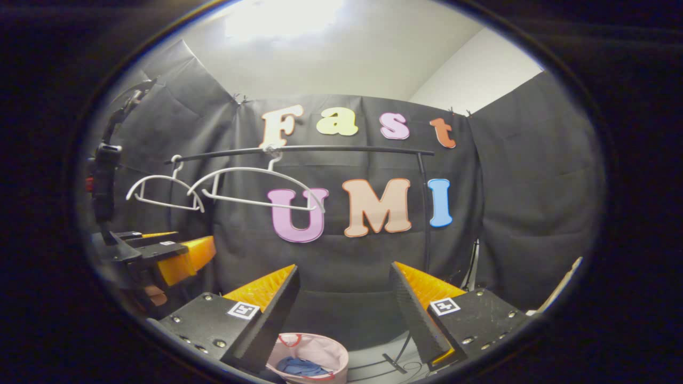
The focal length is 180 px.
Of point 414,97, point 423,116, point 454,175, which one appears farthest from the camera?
point 414,97

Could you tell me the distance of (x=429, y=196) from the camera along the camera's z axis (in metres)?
0.863

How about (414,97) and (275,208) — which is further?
(414,97)

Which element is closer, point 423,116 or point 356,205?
point 356,205

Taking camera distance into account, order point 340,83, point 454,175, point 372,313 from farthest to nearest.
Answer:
point 340,83 → point 454,175 → point 372,313

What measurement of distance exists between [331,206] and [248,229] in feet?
1.482

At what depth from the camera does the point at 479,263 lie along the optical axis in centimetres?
84.4

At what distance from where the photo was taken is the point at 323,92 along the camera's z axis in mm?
1857

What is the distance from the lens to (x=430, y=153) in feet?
1.756

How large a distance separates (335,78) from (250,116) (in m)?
1.360

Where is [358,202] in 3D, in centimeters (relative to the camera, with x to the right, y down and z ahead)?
(7.6, 3.4, 82.5)

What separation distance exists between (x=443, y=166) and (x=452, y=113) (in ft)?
2.183

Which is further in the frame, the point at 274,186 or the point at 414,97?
the point at 414,97

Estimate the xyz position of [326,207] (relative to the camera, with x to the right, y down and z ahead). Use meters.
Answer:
(-0.078, 0.063, 0.820)

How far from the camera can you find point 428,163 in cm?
91.4

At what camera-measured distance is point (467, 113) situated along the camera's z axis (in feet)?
3.587

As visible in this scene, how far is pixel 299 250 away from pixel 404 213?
56.9 cm

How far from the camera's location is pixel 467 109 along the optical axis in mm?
1092

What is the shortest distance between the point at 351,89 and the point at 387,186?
1835 mm

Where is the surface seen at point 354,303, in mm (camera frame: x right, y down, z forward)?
(59, 631, 722)

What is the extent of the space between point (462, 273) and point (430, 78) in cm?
259.2

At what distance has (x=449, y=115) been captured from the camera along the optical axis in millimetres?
1056

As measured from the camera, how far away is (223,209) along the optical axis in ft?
2.458
